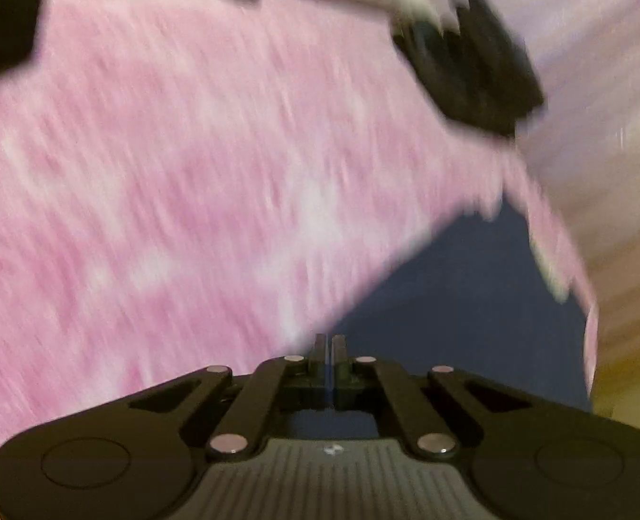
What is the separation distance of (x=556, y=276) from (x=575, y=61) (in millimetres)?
1032

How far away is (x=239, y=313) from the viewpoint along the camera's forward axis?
0.188 meters

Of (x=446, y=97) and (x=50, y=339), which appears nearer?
(x=50, y=339)

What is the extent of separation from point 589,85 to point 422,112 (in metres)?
1.053

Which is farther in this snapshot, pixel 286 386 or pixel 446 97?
pixel 446 97

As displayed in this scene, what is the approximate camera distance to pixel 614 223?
1.069 metres

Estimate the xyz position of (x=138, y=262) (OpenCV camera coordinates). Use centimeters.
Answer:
(-9.4, 0.2, 16.5)

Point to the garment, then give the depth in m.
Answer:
(473, 314), 0.303 m

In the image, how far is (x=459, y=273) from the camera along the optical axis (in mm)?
324

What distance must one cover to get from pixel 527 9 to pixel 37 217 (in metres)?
1.597

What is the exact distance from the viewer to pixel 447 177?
17.52 inches

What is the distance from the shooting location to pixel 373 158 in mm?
347

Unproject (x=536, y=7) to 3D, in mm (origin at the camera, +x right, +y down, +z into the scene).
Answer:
(845, -1003, 923)

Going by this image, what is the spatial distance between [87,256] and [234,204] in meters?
0.100

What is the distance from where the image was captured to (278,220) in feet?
0.770

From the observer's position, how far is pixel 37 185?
140 millimetres

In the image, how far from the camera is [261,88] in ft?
0.947

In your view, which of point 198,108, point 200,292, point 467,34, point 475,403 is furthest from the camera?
point 467,34
